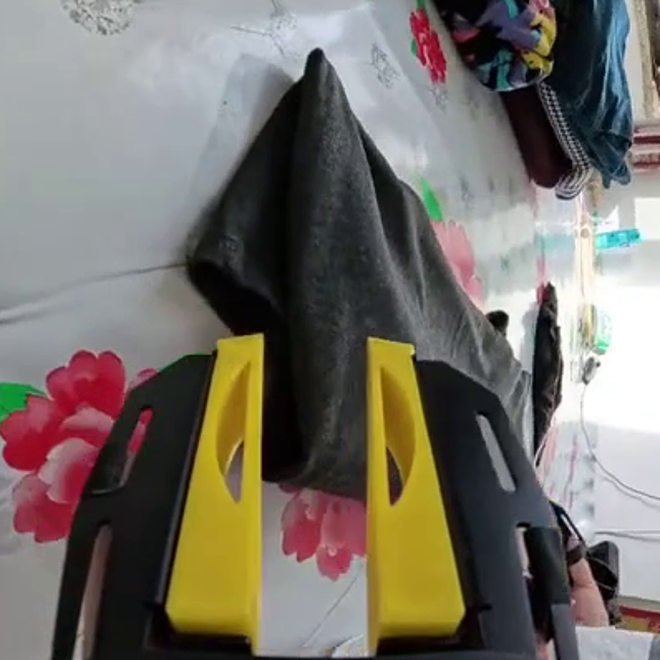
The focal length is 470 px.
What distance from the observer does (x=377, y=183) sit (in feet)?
0.988

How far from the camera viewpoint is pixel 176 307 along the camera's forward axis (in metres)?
0.193

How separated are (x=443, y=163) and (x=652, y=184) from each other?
230.0 centimetres

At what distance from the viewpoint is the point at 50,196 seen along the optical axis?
0.477 ft

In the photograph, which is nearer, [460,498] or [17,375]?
[460,498]

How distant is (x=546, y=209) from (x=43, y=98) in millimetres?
1034

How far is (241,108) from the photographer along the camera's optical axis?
222 millimetres

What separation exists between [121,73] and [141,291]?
3.60 inches

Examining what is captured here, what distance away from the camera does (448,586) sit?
64 millimetres

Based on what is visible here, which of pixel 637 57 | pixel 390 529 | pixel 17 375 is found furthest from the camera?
pixel 637 57

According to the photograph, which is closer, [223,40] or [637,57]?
[223,40]

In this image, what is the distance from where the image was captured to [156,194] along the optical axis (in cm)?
18.4

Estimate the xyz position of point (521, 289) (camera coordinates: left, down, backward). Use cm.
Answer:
(-31.8, -6.9, -73.6)

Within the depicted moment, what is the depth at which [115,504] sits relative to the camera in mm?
74

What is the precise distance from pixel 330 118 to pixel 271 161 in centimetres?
4.6

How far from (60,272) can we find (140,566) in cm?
12.3

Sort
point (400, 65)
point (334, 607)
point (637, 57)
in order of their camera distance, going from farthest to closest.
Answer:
point (637, 57), point (400, 65), point (334, 607)

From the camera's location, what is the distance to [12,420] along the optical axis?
13.4 cm

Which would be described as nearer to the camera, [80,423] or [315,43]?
[80,423]

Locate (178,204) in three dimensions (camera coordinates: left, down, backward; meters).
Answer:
(0.066, -0.055, -0.193)

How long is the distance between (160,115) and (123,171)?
0.033 m

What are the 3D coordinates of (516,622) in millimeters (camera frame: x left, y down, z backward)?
(-28, 44, -58)

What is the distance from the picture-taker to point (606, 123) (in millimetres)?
598
